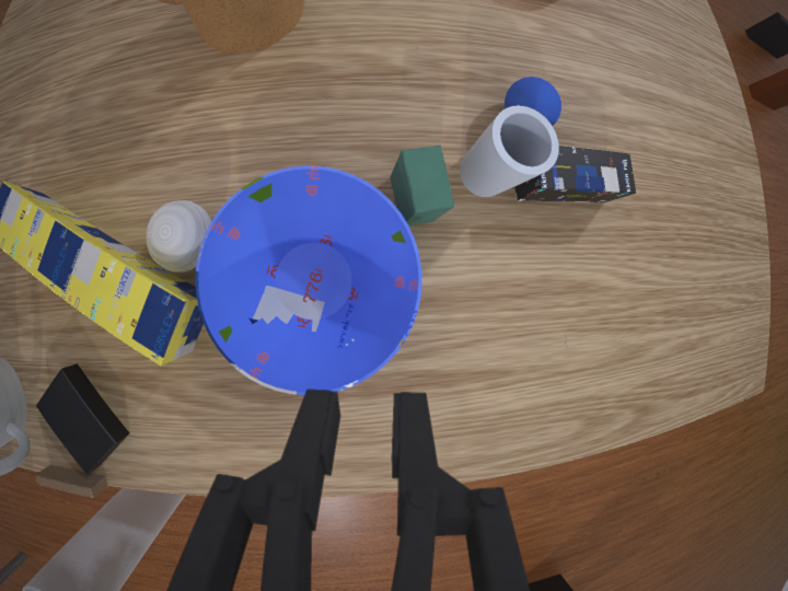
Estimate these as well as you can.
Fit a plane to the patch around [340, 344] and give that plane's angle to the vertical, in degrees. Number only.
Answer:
39
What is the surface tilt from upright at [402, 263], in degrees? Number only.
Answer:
29
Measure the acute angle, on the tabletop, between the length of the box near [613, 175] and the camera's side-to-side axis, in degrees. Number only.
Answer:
5
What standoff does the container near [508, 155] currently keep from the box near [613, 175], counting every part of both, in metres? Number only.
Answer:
0.003
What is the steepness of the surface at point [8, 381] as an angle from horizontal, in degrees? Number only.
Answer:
85
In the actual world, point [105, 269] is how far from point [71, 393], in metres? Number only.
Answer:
0.104
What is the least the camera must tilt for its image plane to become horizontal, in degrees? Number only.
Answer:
7
